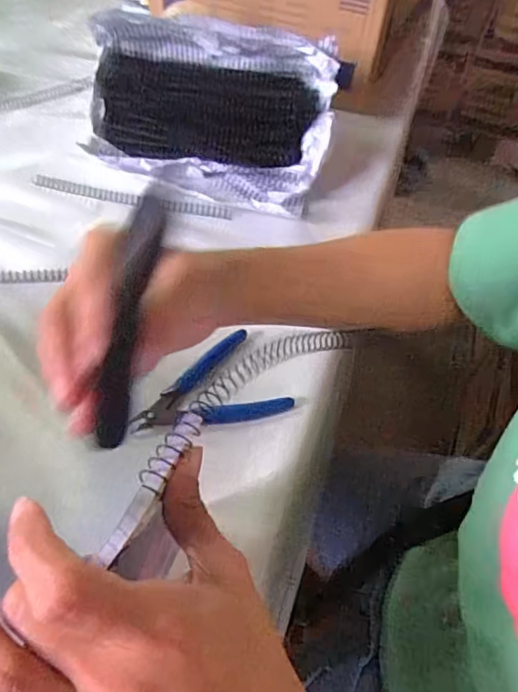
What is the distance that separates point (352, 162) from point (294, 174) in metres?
0.140

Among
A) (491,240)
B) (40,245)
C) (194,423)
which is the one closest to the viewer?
(491,240)

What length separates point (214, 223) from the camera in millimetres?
530

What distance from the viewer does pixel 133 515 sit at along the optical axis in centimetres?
18.9

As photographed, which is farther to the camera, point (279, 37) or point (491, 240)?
point (279, 37)

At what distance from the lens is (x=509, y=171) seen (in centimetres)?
209.6

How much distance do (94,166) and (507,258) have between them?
422 mm

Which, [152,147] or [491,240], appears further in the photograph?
[152,147]

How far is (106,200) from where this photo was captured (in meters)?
0.539

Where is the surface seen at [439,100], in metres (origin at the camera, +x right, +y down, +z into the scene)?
(0.633, -0.869, 1.822)

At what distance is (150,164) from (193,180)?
0.162 ft

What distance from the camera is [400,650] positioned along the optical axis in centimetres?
37.2

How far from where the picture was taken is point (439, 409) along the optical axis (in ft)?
1.623

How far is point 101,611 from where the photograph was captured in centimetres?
14.2

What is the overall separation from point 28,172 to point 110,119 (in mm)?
112

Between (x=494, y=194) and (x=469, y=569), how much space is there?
85.61 inches

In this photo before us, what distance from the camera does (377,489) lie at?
1.649 ft

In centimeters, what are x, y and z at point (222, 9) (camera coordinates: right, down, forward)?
(-5.1, -43.7, 65.1)

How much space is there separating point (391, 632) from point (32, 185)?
1.839ft

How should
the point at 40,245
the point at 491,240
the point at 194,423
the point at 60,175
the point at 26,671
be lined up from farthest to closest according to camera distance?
the point at 60,175 > the point at 40,245 > the point at 194,423 > the point at 491,240 > the point at 26,671

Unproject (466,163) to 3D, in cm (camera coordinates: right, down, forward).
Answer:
(82.8, -72.9, 206.1)

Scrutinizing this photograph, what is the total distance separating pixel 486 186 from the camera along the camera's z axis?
6.973ft
